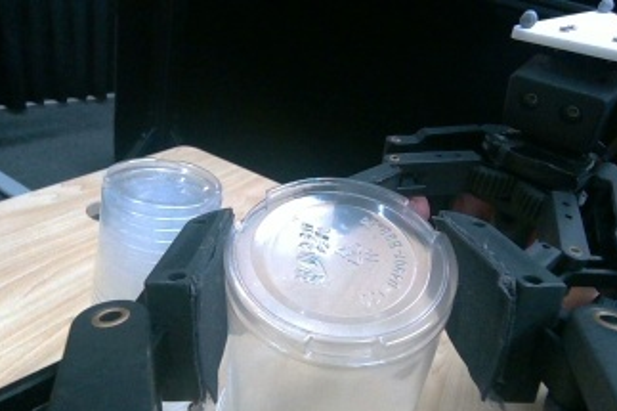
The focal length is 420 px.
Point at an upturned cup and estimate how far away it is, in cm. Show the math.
Pixel: (335, 316)
Edges: (228, 315), (443, 328)
Span in the image = √((443 - 228)² + (328 - 315)²) = 215 px
Actual span ≈ 4.4 cm
Depth = focal length × actual span / span in the image = 420 × 4.4 / 215 = 8.6 cm
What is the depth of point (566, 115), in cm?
17.9
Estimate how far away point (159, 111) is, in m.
1.496
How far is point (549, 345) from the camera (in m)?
0.073
